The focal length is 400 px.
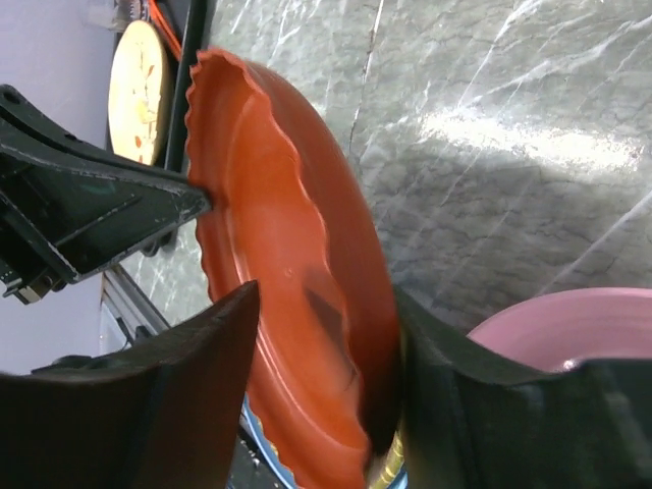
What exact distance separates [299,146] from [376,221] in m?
0.18

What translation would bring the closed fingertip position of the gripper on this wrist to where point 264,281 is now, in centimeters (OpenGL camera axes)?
(-3.0, -0.1, -5.3)

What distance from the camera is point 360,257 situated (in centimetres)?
9.6

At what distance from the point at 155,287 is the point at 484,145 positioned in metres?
0.50

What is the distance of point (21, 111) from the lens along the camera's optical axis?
20.4 cm

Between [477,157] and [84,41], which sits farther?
[84,41]

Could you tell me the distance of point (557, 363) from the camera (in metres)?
0.18

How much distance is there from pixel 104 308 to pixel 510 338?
29.53 inches

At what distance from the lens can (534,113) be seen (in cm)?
20.0

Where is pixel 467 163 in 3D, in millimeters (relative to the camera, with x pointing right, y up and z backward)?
(76, 45, -227)

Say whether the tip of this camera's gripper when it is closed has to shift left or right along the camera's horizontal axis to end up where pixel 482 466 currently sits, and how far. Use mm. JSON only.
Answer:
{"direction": "right", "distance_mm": 25}

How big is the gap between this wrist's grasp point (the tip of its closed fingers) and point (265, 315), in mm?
71

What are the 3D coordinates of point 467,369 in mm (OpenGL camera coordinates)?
(24, -23, -72)

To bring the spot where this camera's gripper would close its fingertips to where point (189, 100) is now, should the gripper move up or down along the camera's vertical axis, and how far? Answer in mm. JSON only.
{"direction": "up", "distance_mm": 82}

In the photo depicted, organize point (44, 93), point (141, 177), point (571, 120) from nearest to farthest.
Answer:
point (571, 120), point (141, 177), point (44, 93)

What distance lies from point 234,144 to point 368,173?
0.12m

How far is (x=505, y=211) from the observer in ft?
0.69

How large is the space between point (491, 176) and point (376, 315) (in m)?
0.15

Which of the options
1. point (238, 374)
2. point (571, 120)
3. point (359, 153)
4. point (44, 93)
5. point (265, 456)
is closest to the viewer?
point (238, 374)

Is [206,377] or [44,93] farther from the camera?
[44,93]

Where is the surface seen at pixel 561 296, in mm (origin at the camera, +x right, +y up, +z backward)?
(96, -23, -167)

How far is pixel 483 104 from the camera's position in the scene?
218 mm

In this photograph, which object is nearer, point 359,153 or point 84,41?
point 359,153

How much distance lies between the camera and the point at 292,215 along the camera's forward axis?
0.16 metres

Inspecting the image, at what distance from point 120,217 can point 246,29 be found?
254 mm

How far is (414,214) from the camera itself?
25.3cm

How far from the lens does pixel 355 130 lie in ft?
0.94
